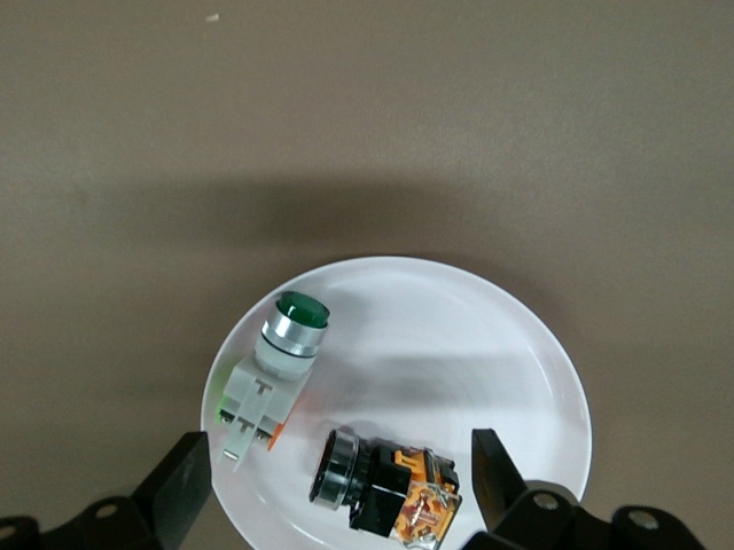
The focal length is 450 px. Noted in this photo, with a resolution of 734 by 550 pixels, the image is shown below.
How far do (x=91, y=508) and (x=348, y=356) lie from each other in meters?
0.130

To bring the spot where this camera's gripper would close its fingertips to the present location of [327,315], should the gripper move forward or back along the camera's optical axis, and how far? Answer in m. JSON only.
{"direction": "forward", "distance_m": 0.033}

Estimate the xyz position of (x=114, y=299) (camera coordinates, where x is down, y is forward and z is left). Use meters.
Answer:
(0.012, 0.228, 0.132)

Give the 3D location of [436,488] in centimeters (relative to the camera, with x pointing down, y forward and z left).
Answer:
(9.8, 20.4, -3.1)

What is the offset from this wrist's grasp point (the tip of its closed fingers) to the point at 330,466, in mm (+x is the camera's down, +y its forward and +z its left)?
(28, 39, 7)

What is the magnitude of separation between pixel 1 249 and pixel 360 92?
20.1 cm

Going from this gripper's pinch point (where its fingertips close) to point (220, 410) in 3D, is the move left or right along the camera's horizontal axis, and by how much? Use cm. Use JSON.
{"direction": "left", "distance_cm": 5.5}

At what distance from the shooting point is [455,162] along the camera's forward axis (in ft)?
0.653

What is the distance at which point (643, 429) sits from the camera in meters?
0.215

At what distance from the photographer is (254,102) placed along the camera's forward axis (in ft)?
0.663

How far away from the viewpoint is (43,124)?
0.699 ft

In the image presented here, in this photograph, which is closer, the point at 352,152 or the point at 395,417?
the point at 352,152

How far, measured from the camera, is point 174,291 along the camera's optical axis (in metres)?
0.224

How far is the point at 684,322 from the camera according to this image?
0.668 ft

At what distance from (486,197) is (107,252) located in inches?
7.43

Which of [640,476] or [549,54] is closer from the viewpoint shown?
[549,54]

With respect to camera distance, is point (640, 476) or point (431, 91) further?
point (640, 476)

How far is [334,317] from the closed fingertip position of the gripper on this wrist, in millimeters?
64

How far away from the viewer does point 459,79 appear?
0.632 feet

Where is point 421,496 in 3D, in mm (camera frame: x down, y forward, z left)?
(102, 204, -24)

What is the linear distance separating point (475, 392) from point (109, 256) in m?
0.195

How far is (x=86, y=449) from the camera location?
0.810 ft

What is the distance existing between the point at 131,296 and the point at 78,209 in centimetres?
5.0

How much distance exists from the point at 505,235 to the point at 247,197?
12.2cm

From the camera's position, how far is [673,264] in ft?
0.654
